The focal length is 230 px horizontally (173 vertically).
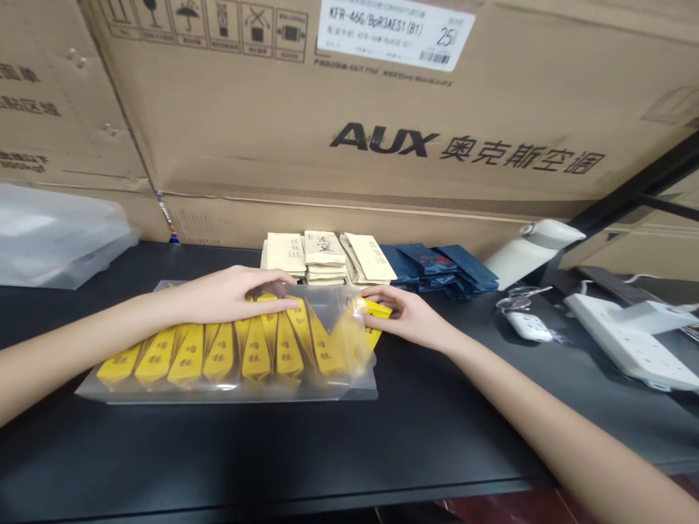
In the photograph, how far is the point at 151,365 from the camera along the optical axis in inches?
6.69

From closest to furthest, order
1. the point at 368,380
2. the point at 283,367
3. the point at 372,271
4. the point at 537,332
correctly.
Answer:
the point at 283,367 < the point at 368,380 < the point at 372,271 < the point at 537,332

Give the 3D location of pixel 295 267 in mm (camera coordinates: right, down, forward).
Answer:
(-77, 10, 315)

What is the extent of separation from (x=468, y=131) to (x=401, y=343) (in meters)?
0.352

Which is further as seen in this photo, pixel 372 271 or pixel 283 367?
pixel 372 271

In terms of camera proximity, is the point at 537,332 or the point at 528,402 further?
the point at 537,332

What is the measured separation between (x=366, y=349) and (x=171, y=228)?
0.395 meters

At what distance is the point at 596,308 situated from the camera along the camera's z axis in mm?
473

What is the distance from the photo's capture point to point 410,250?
43.8 cm

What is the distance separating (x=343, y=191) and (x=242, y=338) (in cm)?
29.8

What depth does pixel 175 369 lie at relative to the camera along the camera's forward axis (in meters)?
0.171

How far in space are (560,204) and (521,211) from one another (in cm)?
6.2

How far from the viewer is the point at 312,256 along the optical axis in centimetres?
30.7

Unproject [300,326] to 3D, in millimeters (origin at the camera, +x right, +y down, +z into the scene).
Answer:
(-54, 91, 240)

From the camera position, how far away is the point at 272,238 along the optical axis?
1.201ft

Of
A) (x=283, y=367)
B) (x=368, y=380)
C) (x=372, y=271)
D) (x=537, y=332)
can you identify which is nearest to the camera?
(x=283, y=367)

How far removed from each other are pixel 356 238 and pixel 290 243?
4.35 inches

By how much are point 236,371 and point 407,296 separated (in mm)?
216

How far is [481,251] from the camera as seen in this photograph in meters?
0.510

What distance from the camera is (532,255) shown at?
16.60 inches

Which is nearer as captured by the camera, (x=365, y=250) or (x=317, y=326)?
(x=317, y=326)

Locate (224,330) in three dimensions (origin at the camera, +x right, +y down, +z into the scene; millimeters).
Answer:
(-125, 91, 213)

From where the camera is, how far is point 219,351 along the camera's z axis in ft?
0.638
